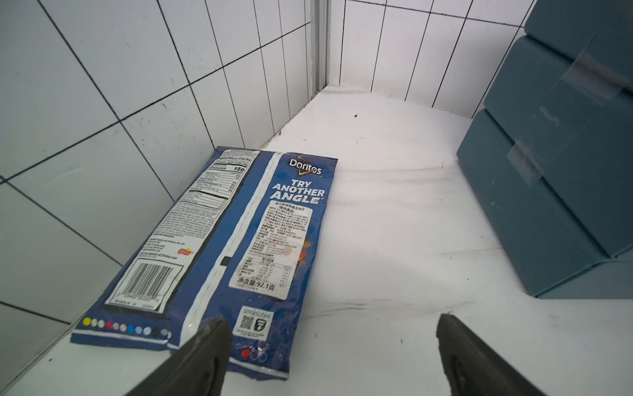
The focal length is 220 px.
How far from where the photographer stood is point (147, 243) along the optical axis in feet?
0.658

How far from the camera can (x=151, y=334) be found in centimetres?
16.0

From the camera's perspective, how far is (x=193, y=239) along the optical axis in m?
0.203

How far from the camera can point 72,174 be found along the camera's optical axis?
0.602ft

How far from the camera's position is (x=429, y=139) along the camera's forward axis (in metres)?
0.372

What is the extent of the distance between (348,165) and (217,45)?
0.215 metres

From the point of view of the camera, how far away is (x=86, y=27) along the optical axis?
0.548 feet

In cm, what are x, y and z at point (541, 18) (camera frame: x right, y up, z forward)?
(20.7, 16.3, 21.4)

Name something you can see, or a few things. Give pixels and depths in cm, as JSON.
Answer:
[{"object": "drawer", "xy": [555, 164], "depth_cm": 18.8}]

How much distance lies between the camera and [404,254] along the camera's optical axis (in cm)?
23.2

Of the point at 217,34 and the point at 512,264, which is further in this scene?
the point at 217,34

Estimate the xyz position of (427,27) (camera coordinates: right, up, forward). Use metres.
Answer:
(0.176, 0.282, 0.389)

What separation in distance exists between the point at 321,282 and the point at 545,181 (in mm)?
218

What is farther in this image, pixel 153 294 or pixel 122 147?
pixel 122 147

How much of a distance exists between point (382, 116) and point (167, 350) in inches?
16.35

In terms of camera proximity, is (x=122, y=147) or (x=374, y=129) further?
(x=374, y=129)

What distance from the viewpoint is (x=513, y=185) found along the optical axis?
23.2 centimetres

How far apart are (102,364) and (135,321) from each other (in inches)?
1.48
